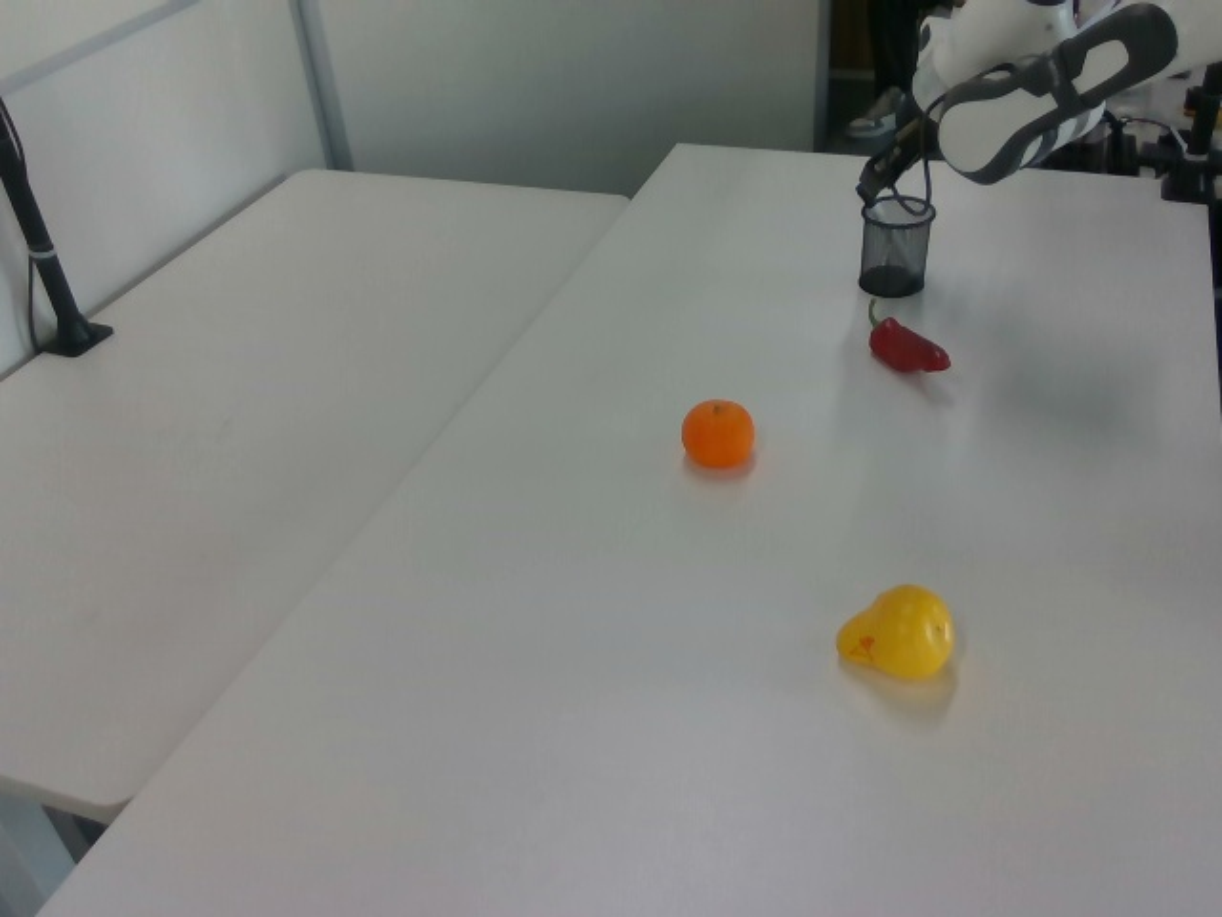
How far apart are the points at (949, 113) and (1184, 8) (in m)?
0.230
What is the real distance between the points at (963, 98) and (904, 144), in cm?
20.3
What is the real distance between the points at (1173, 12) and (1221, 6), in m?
0.035
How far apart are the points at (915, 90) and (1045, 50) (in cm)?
15.9
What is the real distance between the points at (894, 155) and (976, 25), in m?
0.202
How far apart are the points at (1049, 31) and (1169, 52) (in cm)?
18.0
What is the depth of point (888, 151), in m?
1.337
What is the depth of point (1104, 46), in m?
0.989
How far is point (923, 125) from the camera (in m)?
1.284
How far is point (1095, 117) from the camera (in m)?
1.155
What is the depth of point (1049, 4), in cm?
110.9
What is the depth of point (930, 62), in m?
1.231
